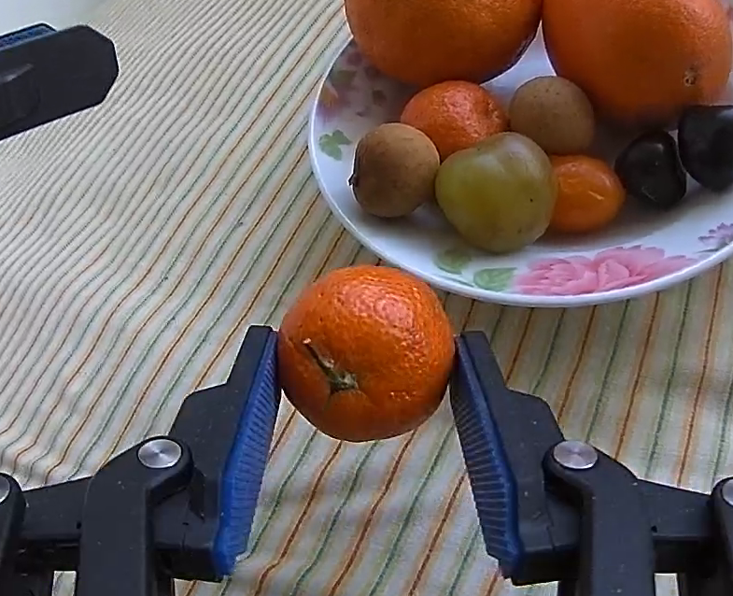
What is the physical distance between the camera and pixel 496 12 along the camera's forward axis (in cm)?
16.6

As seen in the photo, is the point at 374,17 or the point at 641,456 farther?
the point at 374,17

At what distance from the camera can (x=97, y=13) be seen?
1.376 feet

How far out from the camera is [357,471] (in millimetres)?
159

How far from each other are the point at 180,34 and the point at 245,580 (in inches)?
12.92

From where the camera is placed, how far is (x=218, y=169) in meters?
0.251

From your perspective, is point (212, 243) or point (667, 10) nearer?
point (667, 10)

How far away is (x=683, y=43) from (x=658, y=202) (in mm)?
49

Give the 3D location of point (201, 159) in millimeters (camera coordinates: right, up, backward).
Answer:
(-78, 64, -259)

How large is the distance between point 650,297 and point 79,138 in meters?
0.311

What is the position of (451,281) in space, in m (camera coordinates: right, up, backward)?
(0.022, 0.004, -0.148)

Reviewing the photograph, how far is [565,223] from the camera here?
16.5 centimetres

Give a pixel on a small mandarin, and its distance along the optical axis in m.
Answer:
(455, 120), 0.169 m

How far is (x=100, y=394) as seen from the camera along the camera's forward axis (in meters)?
0.200

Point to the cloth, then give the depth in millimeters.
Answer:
(77, 218), 269 millimeters

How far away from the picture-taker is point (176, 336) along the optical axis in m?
0.206

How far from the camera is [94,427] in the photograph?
192mm

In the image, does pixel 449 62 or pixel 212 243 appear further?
pixel 212 243

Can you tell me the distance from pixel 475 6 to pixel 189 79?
199mm
